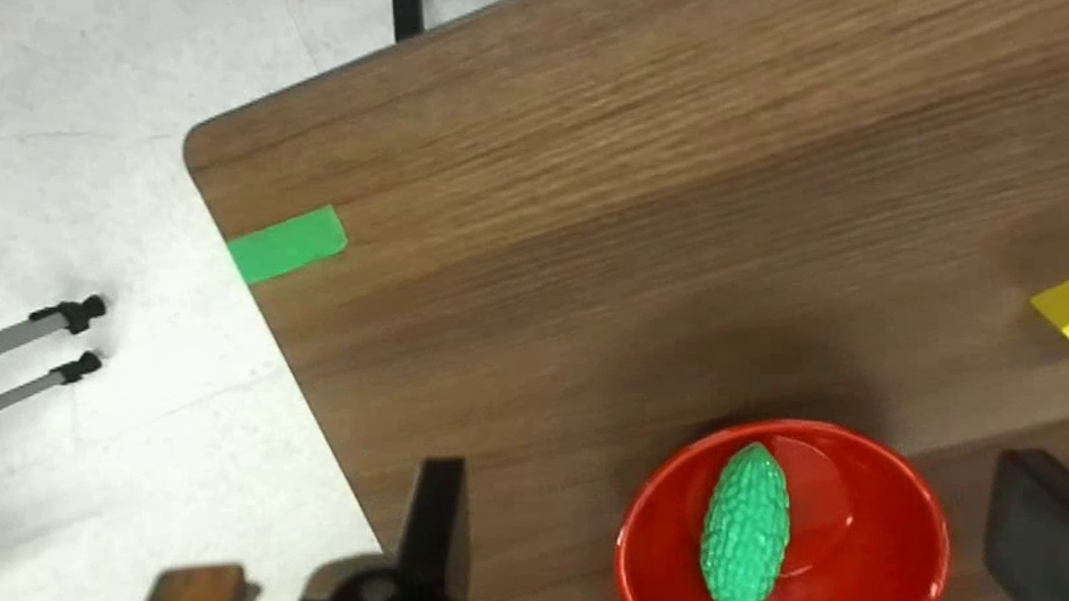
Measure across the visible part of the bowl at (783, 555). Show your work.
True size ~ 16.0 cm
Opposite edges: (617, 555), (948, 555)
Size in the image = 948 - 617 = 331 px
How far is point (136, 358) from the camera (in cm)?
129.0
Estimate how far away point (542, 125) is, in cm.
44.8
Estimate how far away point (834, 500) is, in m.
0.517
